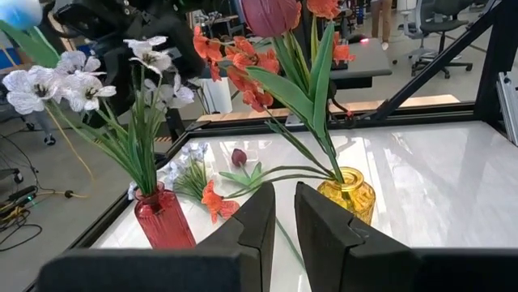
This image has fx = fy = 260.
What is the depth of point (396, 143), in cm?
54.7
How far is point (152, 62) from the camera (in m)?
0.248
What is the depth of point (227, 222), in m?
0.071
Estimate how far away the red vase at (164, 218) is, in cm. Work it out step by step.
Physical span ≈ 4.9 cm
Edges: (142, 228), (182, 211)
Apparent span = sqrt((182 - 142)^2 + (228 - 211)^2) = 43 px
Depth = focal length * physical span / apparent span = 260 * 4.9 / 43 = 29.6 cm
